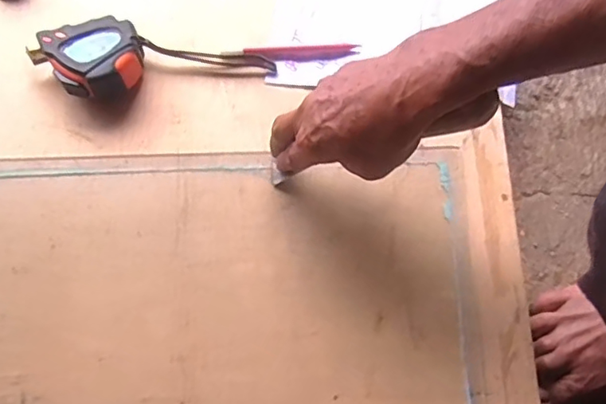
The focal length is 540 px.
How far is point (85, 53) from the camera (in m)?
0.488
